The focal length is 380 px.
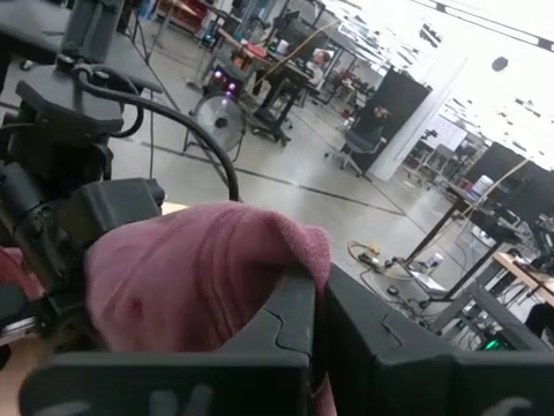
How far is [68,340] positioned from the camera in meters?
0.23

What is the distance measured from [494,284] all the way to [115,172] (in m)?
2.88

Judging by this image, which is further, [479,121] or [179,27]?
[179,27]

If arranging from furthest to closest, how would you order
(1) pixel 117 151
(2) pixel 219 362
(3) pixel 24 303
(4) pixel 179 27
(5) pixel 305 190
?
(4) pixel 179 27 → (5) pixel 305 190 → (1) pixel 117 151 → (3) pixel 24 303 → (2) pixel 219 362

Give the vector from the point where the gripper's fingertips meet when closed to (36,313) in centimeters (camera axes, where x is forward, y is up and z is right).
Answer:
(11.2, -4.4, -15.4)

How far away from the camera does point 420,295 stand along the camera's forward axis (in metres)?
3.36

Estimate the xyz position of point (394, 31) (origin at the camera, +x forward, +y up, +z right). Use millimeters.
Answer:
(5096, 2406, 1602)

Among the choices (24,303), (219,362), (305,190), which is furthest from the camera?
(305,190)

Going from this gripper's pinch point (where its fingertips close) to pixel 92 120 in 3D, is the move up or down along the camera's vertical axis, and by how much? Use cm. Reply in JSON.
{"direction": "up", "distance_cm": 7.6}

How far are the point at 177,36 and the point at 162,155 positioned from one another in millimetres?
3170

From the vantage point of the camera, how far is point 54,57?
858 millimetres

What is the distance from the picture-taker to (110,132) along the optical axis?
0.26m

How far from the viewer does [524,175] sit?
2.96 meters

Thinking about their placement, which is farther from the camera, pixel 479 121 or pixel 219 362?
pixel 479 121

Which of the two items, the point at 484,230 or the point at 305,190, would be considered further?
the point at 305,190

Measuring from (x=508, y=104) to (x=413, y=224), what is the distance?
5.943 ft

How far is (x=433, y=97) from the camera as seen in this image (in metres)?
5.00

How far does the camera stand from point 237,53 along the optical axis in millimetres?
4862

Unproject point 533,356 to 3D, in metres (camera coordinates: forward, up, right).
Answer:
(0.035, -0.014, 0.025)

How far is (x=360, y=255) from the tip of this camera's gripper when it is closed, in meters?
3.46

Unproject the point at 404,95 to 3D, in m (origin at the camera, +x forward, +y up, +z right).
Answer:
(5.162, 1.556, 1.764)

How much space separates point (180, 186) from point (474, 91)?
12.891 feet

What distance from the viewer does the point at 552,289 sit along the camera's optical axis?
242.1cm

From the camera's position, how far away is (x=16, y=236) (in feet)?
0.86

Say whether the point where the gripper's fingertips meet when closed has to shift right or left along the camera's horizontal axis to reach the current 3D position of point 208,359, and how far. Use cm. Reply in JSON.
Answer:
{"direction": "left", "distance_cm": 1.8}

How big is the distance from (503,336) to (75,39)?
291.8 centimetres

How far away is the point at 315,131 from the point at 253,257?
5.51 m
